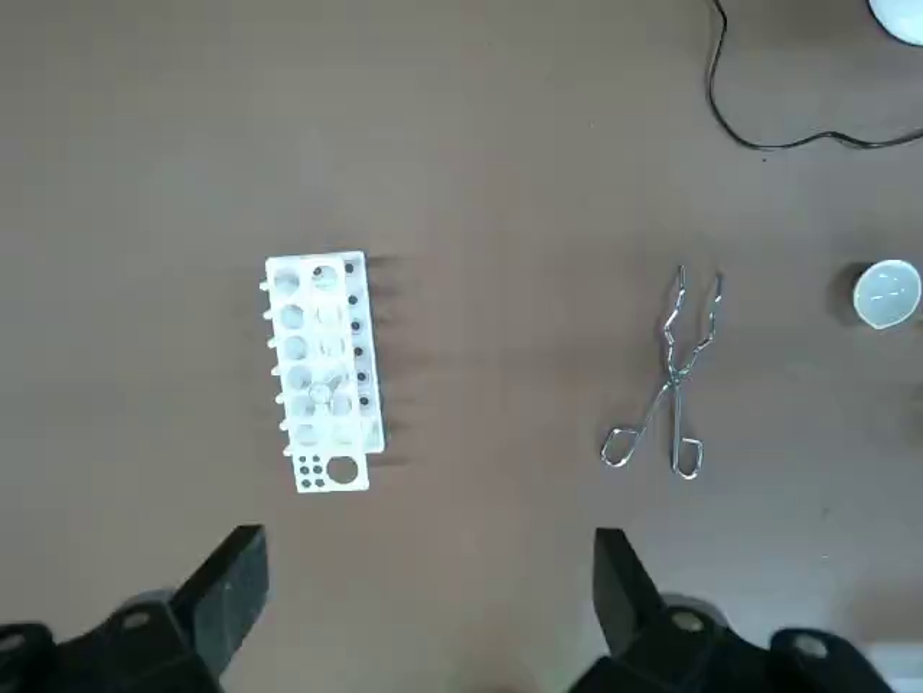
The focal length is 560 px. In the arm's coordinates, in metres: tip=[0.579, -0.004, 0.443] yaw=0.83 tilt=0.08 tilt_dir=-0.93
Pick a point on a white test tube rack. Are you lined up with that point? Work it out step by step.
White test tube rack: pixel (323, 371)
Spot straight below the gripper: (469, 316)
Gap right in the picture ≈ -0.131 m
Gap up in the picture ≈ -0.037 m
Picture right, in the arm's axes = (cos(yaw), sin(yaw)) = (cos(0.83), sin(0.83)) = (0.675, 0.738)
Picture up, in the arm's axes = (-sin(yaw), cos(yaw)) = (-0.738, 0.675)
Move = gap right × picture right + gap up × picture up = -0.131 × (0.675, 0.738) + (-0.037) × (-0.738, 0.675) = (-0.061, -0.122) m
Target = tip + move = (0.579, -0.004) + (-0.061, -0.122) = (0.518, -0.126) m
Distance to move = √((-0.061)² + (-0.122)²) = 0.136 m
Lined up (within 0.02 m)? 0.136 ≥ 0.02, so no
